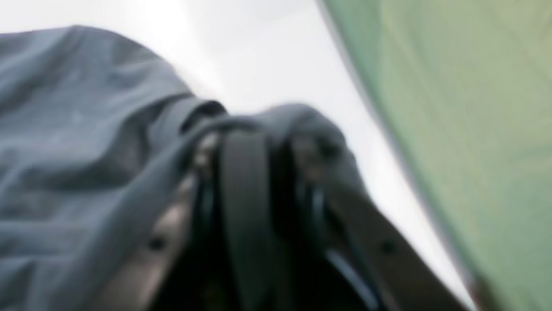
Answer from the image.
[INFO] extra depth of the point at (373, 169) over the point at (21, 183): 2.3 in
[INFO] extra depth of the point at (464, 294) over the point at (9, 306): 1.8 in
[INFO] extra depth of the point at (530, 149) over the point at (65, 178): 2.8 in
[INFO] Euclidean the point at (373, 169)–the point at (9, 306): 8.9 in
[INFO] the point at (543, 267) observed depth: 11.8 in
[INFO] d(the point at (65, 178), the point at (21, 183)): 0.9 in
[INFO] distance from the point at (530, 149) to the point at (464, 294): 5.0 in
